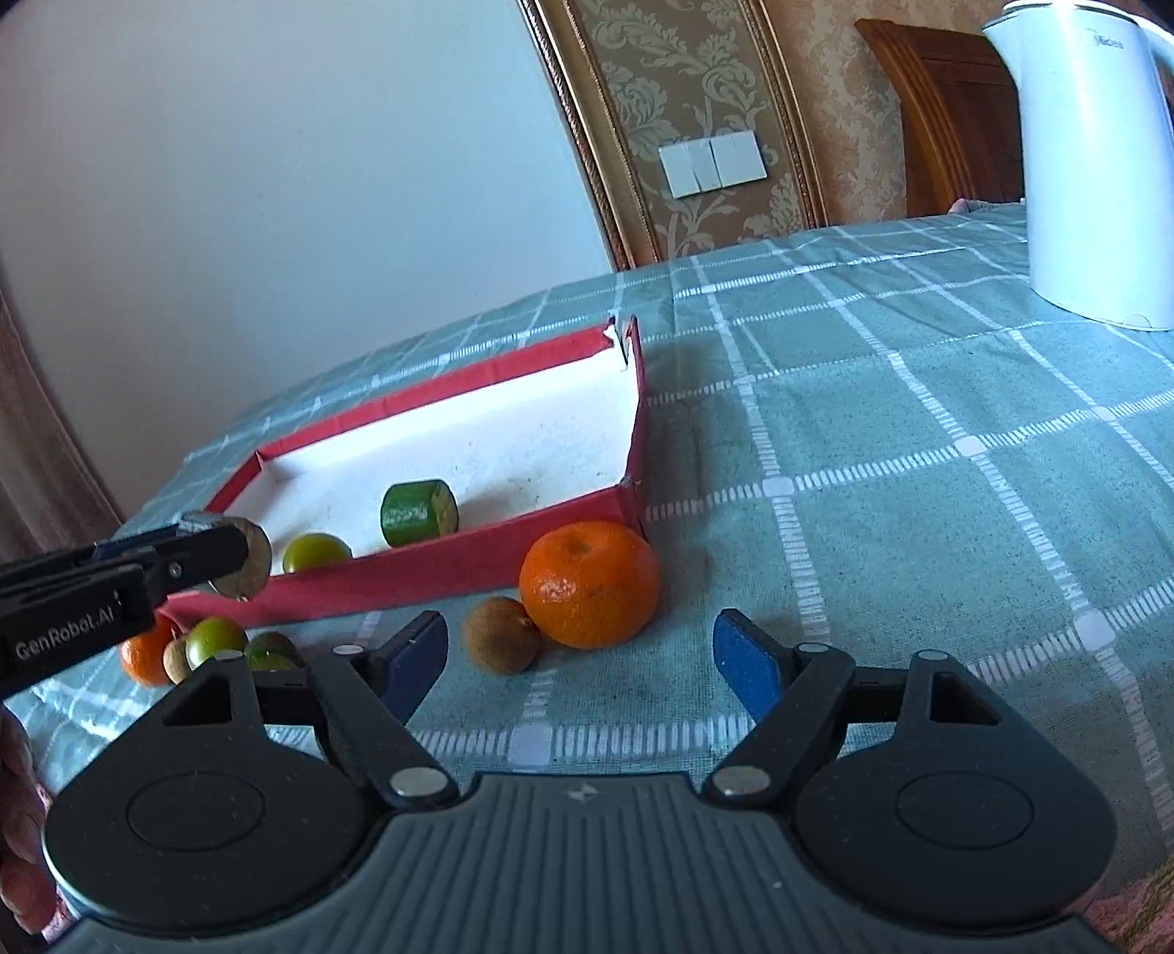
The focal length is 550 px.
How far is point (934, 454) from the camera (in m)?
0.192
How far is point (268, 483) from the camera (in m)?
0.392
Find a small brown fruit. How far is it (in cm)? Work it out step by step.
Pixel: (503, 641)
Edges: (478, 605), (521, 671)
Size in the image = √((521 − 478)² + (671 − 605)²) = 79 px
Actual size ≈ 2.5 cm
Distance = focal length × actual size ÷ size in the image = 550 × 2.5 ÷ 79 = 17.4 cm
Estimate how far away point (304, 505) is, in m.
0.342
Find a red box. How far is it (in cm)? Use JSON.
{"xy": [536, 435], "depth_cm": 31.2}
